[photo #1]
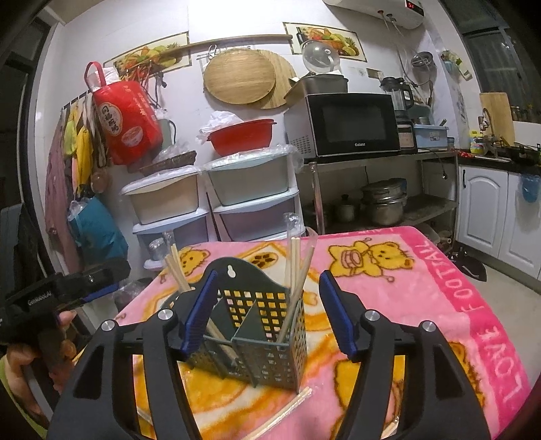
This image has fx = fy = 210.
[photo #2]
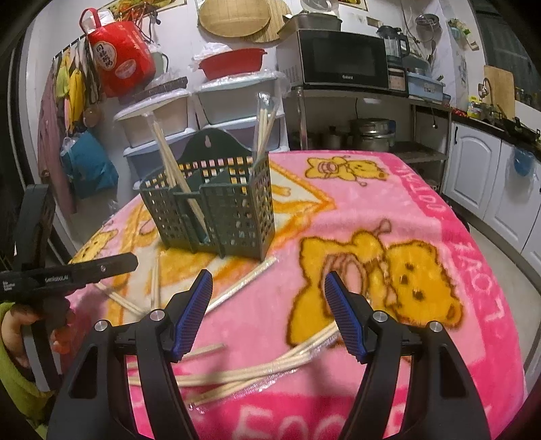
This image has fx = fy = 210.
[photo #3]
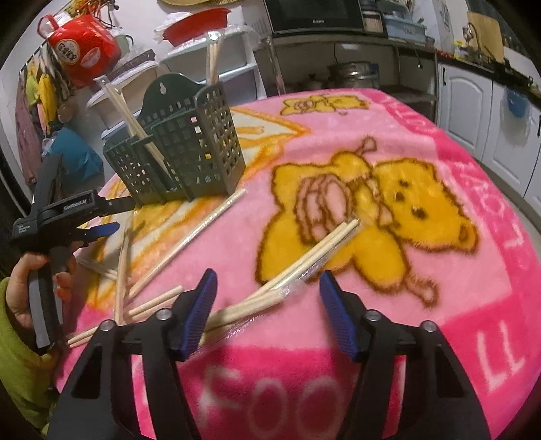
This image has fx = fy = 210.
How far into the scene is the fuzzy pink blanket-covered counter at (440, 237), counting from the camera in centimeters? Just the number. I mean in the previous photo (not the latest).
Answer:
23.8
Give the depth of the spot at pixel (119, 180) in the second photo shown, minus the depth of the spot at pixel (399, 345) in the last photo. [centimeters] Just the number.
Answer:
94.6
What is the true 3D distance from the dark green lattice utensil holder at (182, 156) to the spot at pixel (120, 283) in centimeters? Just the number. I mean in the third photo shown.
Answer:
14.9
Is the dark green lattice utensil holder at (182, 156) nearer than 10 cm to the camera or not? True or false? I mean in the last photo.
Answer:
False
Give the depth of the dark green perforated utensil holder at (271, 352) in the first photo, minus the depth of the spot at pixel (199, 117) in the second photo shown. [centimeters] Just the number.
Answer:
-56.6
